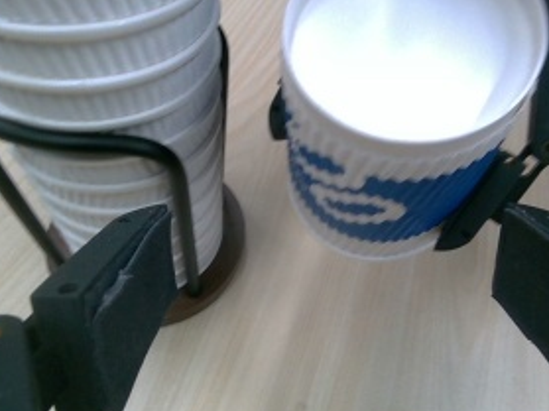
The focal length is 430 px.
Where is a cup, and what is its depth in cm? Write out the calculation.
Location: (416, 38)
Edge pixels: (288, 112), (518, 112)
Span in pixels = 518 - 288 = 230 px
Actual span ≈ 5.3 cm
Depth = focal length · actual span / span in pixels = 430 · 5.3 / 230 = 9.9 cm
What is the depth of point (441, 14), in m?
0.102
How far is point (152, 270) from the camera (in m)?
0.086
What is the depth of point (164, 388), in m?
0.202
